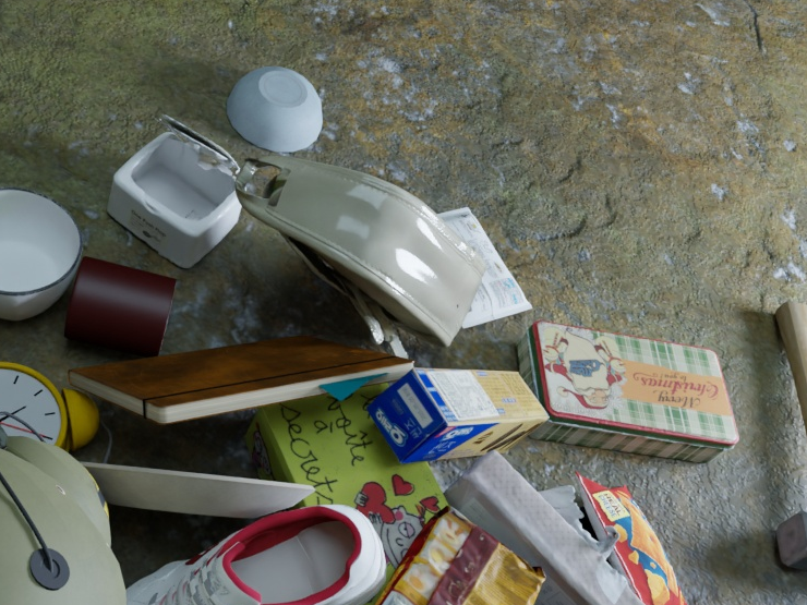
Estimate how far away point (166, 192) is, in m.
0.879
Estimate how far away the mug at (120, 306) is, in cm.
88.3
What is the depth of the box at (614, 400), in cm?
97.1
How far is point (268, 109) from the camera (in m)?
1.047
